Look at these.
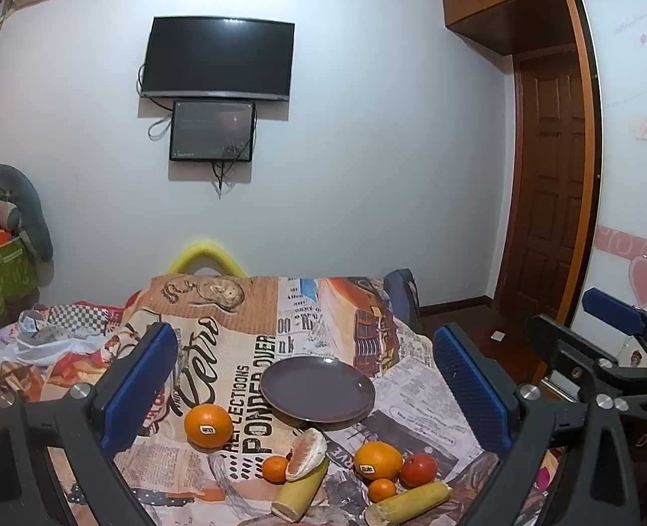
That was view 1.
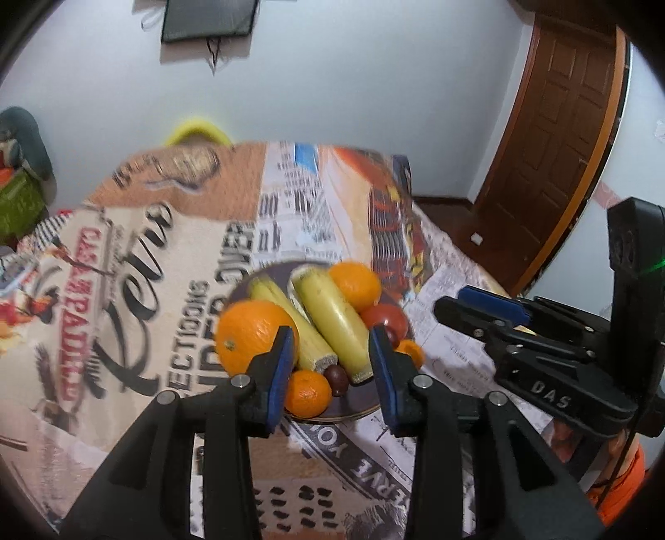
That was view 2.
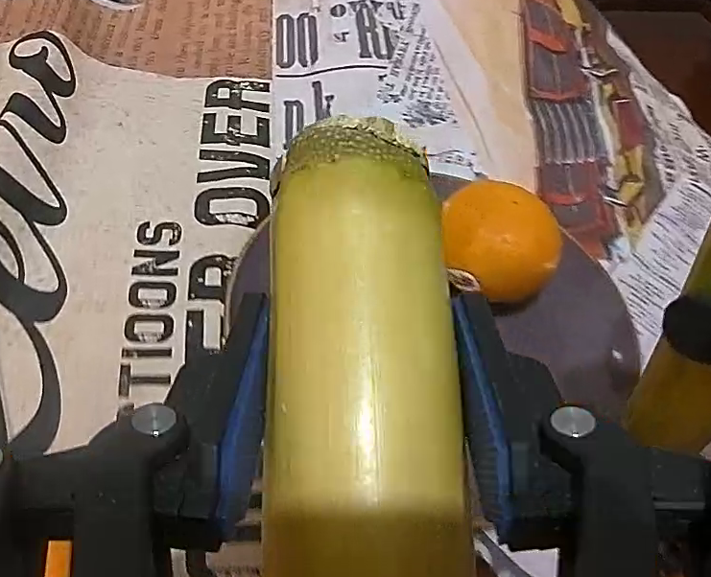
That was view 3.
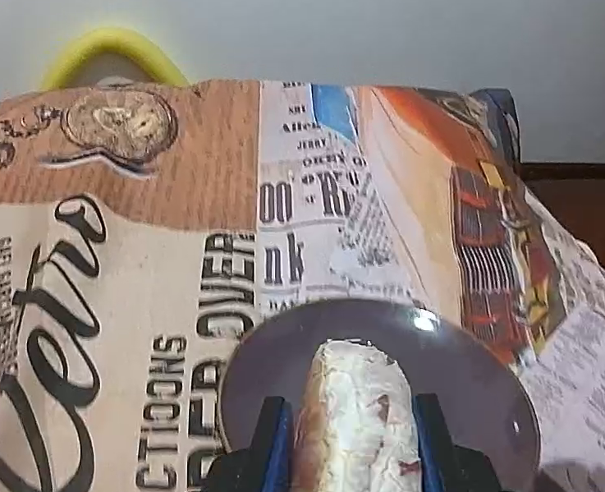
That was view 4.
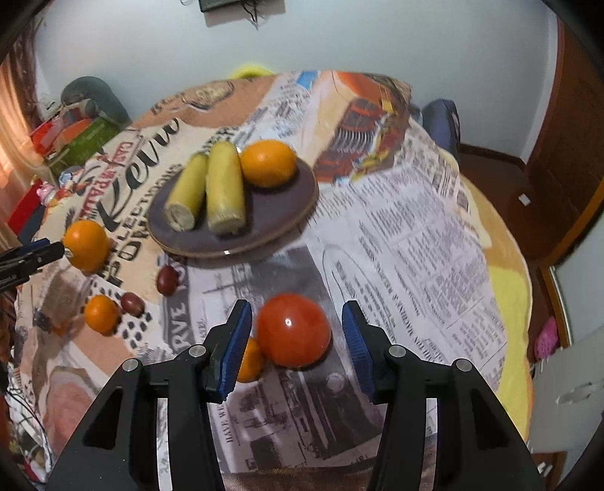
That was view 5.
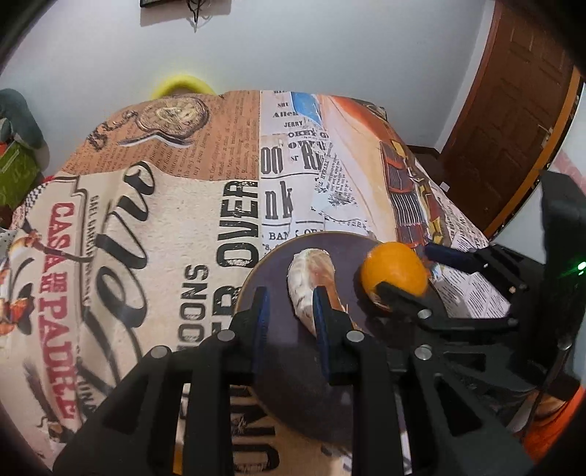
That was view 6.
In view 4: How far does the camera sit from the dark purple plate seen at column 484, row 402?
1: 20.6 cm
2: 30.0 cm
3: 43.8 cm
2
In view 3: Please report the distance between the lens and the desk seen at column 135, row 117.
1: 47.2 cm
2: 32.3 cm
2
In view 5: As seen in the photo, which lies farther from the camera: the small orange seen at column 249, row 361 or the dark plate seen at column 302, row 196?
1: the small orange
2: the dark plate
2
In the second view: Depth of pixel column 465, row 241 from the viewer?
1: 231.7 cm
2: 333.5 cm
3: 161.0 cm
3
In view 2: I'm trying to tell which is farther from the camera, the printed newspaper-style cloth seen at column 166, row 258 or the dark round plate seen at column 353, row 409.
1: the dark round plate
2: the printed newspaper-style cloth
2
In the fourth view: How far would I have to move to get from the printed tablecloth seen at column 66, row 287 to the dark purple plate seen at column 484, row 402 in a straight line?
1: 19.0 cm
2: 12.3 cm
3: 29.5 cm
3
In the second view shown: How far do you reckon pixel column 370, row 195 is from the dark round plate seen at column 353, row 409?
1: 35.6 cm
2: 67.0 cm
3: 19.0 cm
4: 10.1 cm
1
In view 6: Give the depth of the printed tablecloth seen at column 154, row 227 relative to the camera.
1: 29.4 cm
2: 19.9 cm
2
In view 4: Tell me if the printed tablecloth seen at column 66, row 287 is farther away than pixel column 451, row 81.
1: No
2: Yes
1
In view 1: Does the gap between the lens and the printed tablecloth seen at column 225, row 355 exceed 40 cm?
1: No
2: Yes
2
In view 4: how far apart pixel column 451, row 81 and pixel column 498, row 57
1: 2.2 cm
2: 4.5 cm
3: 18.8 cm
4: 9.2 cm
3
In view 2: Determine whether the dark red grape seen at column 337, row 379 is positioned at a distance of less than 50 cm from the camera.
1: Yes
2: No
1
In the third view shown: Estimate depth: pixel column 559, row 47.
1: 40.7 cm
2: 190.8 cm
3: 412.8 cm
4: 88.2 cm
1
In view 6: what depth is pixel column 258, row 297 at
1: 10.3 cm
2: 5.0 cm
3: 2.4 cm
1
